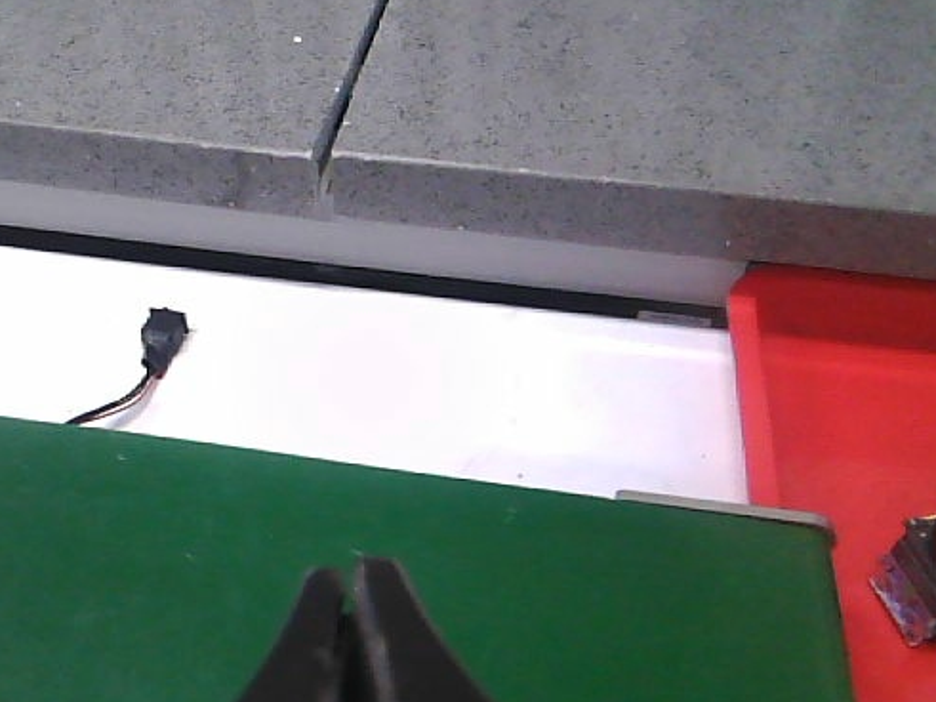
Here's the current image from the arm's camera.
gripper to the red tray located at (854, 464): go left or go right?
right
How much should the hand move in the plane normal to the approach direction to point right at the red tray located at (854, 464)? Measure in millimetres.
right: 238mm / down: 123mm
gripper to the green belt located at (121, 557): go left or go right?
left
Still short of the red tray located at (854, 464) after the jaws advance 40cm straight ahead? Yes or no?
no
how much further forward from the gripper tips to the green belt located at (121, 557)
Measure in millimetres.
203mm
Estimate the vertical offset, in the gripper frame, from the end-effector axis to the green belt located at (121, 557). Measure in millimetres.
down: 111mm
